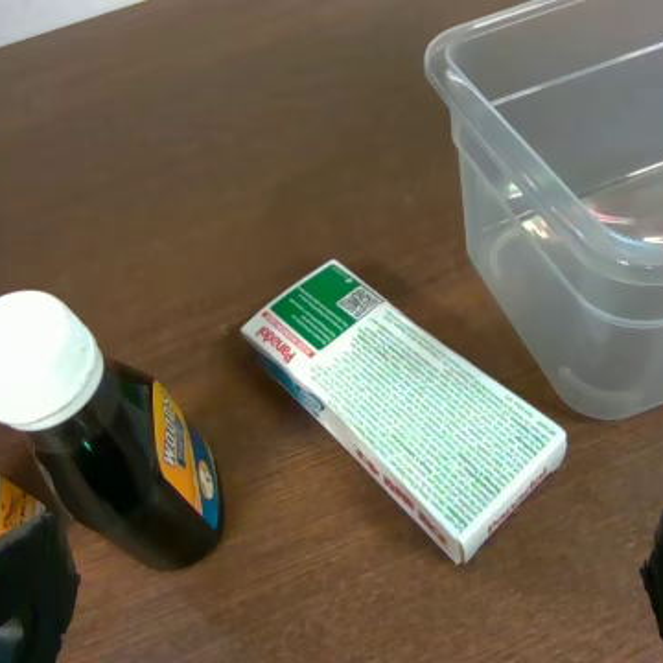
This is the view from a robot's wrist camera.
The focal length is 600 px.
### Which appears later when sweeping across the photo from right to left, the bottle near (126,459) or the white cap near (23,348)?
the white cap

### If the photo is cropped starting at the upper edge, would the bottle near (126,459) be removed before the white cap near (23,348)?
no

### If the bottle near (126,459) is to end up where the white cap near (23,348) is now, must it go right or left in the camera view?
left

